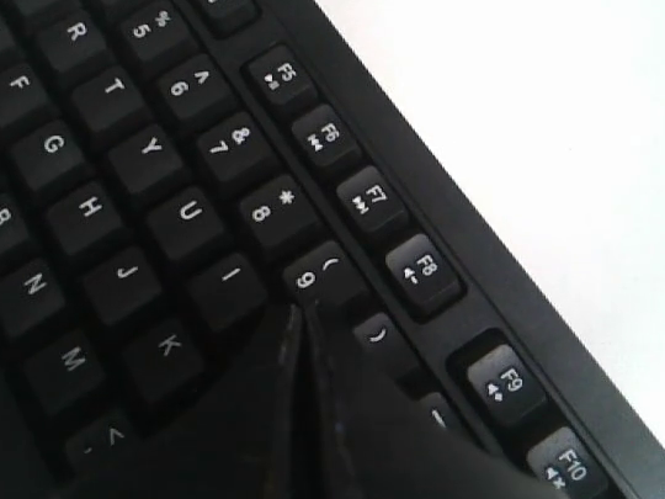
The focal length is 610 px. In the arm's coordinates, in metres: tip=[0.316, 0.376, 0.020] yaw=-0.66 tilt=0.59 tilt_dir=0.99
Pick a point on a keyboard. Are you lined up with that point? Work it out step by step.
Keyboard: pixel (152, 150)
Spot straight below the gripper: (303, 378)
Gap right in the image ~ -0.036 m
Gap up in the image ~ 0.052 m
Image right, in the arm's axes = (cos(yaw), sin(yaw)) = (cos(-0.66), sin(-0.66)) = (0.790, -0.613)
Image up, in the arm's axes = (-sin(yaw), cos(yaw)) = (0.613, 0.790)
Move = gap right * image right + gap up * image up = -0.036 * (0.790, -0.613) + 0.052 * (0.613, 0.790) = (0.003, 0.063) m
Target = tip + move = (0.316, 0.376) + (0.003, 0.063) = (0.319, 0.439) m
Length of the move = sqrt(0.003**2 + 0.063**2) = 0.063 m
Lined up (within 0.02 m)? 0.063 >= 0.02, so no
